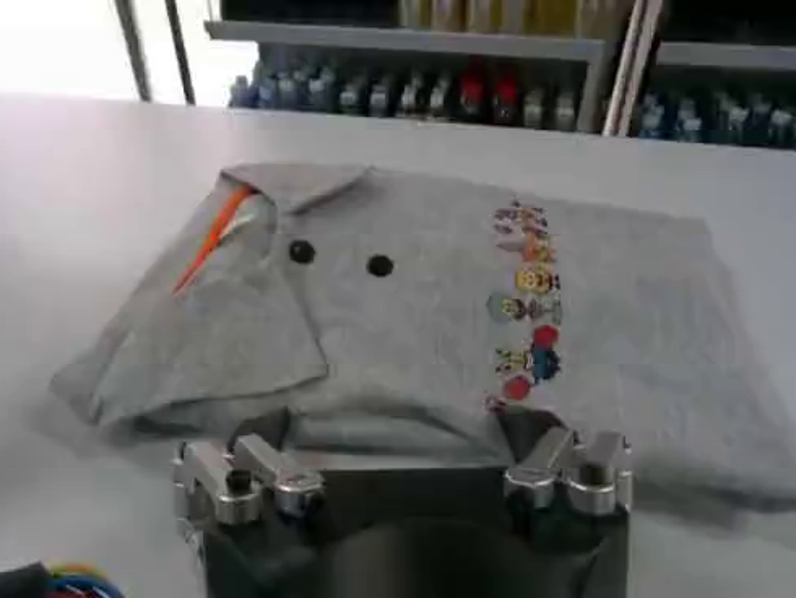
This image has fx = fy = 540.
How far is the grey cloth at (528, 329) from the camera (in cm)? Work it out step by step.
Real size ~ 31.3 cm
Edges: (140, 285), (753, 356)
Size in the image = sqrt((753 - 140)**2 + (356 - 285)**2) = 617 px
Depth = focal length * real size / size in the image = 540 * 31.3 / 617 = 27.4 cm
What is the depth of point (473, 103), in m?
1.21
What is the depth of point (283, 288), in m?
0.26
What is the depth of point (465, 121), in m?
1.24
